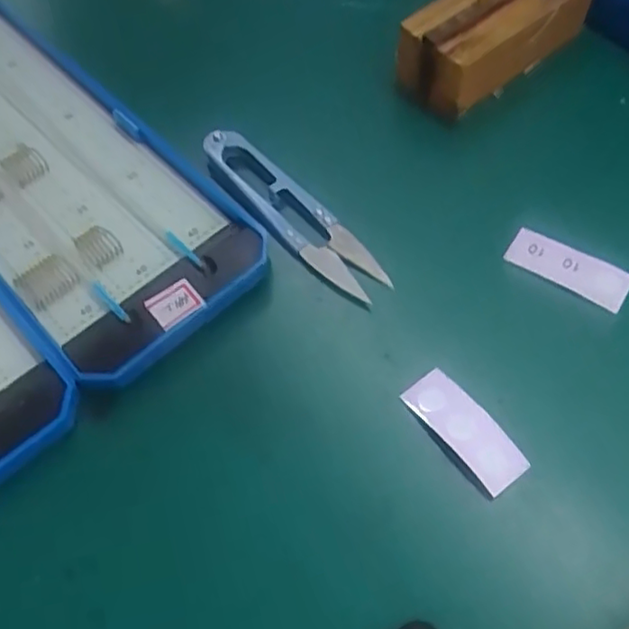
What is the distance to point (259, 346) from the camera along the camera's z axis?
0.817ft

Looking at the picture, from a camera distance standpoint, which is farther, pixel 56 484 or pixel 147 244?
pixel 147 244

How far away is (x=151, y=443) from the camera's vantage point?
232 millimetres

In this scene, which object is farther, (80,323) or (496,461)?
(80,323)

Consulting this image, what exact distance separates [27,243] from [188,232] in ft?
0.217

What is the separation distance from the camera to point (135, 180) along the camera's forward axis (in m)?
0.280

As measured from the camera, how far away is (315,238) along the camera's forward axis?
26.2 centimetres

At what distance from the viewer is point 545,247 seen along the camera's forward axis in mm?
258

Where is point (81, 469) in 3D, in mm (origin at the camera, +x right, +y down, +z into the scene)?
(-79, 53, 224)

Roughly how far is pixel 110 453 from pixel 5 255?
0.096 metres

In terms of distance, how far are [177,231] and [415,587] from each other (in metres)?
0.156

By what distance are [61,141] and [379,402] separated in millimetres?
193

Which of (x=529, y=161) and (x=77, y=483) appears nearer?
(x=77, y=483)

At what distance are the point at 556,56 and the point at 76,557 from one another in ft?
0.954

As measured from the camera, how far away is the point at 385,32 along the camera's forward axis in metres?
0.334

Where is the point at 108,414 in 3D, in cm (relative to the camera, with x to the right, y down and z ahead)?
(-7.3, 3.6, 23.4)

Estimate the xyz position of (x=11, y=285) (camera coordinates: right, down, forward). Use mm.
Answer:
(-118, -11, 255)

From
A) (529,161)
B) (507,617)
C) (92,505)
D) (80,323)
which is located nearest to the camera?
(507,617)

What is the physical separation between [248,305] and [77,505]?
0.091 metres

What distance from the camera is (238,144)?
0.281 m

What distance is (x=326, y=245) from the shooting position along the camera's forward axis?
26.0 cm

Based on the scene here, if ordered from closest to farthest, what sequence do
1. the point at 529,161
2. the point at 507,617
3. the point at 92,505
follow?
1. the point at 507,617
2. the point at 92,505
3. the point at 529,161

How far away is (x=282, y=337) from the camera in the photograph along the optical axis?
248 millimetres
